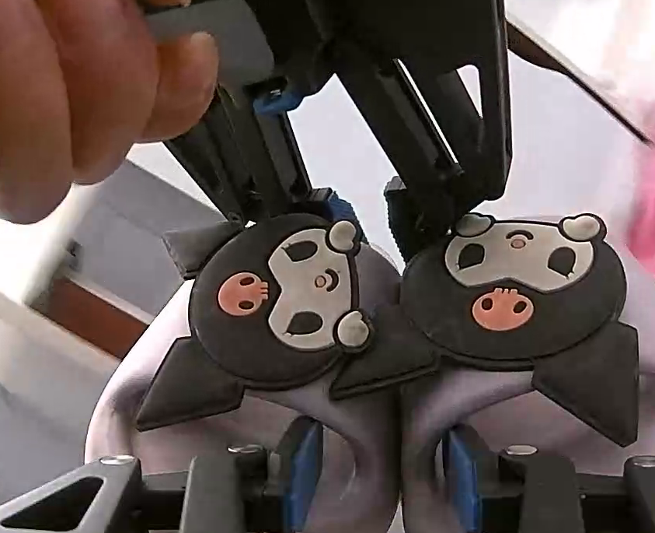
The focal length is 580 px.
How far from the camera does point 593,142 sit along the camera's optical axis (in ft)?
1.710

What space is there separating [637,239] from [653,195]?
0.170ft

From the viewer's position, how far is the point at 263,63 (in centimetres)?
14.7

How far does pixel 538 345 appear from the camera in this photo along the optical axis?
0.137 m

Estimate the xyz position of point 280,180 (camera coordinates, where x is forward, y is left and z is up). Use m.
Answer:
(0.177, 0.014, 0.026)

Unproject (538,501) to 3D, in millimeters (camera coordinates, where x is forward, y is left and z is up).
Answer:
(77, -31, -35)

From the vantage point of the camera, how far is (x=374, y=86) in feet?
0.475

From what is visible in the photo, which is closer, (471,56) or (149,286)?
(471,56)

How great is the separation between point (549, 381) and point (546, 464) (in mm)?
45

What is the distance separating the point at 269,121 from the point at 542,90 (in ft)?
1.403

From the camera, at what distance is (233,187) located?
181 mm

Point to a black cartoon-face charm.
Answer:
(283, 291)

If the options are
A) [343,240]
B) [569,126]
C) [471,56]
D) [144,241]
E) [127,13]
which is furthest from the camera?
[144,241]

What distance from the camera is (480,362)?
0.139 metres

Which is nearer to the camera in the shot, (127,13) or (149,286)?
(127,13)

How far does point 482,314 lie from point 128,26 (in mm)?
109

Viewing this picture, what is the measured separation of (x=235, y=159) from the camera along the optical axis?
17.3cm

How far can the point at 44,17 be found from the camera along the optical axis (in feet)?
0.292
